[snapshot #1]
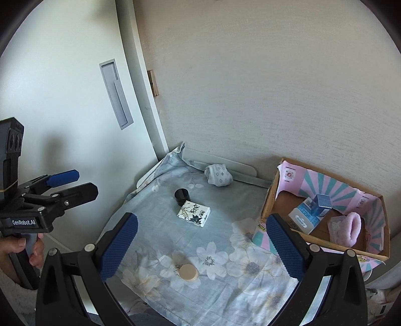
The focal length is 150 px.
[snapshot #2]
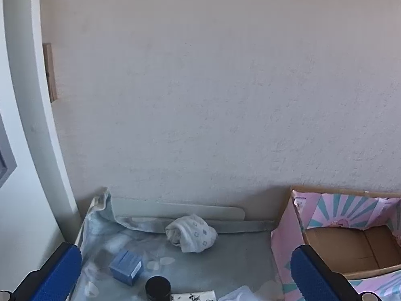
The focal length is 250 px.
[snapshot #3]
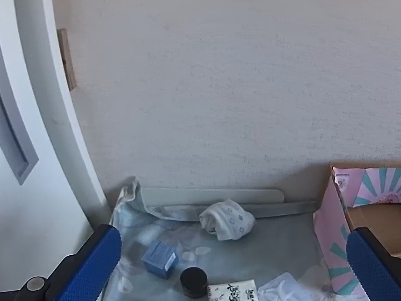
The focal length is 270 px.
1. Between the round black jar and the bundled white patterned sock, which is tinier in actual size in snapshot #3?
round black jar
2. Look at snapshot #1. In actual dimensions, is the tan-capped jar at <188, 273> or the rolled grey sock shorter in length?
tan-capped jar
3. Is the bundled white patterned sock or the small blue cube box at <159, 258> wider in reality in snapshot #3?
bundled white patterned sock
